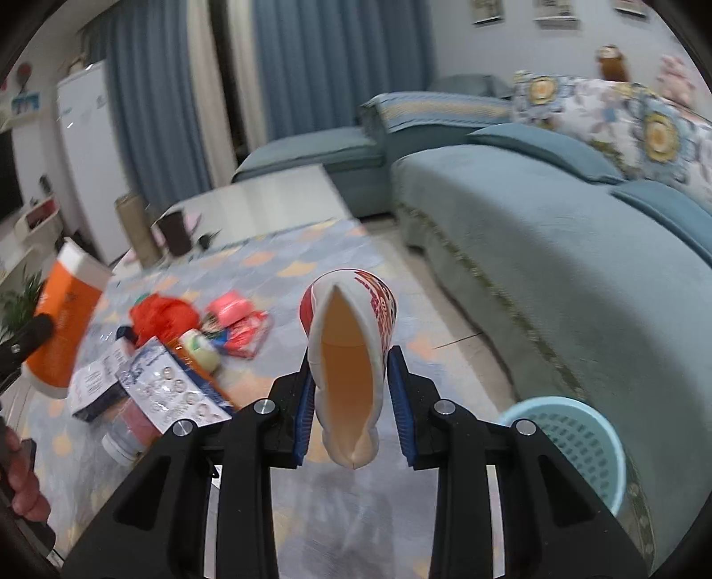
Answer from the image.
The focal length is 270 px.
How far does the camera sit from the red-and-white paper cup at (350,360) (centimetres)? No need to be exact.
about 10 cm
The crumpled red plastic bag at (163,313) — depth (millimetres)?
about 259 mm
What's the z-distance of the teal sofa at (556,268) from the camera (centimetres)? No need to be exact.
about 38 cm
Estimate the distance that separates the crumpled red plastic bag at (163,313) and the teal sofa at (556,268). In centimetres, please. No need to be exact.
about 58 cm
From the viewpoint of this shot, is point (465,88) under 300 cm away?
yes
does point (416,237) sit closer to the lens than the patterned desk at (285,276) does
no
